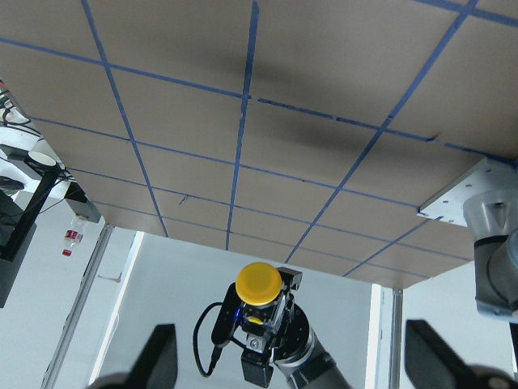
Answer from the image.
What is the lateral distance, with direction, from the gripper tips to the yellow button @ (257, 283) in cm? Answer in JSON. Count left as positive. Answer: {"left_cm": 1.6}
How far back from the lens is the yellow button @ (257, 283) in cm? Answer in JSON. Answer: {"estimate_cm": 41.8}
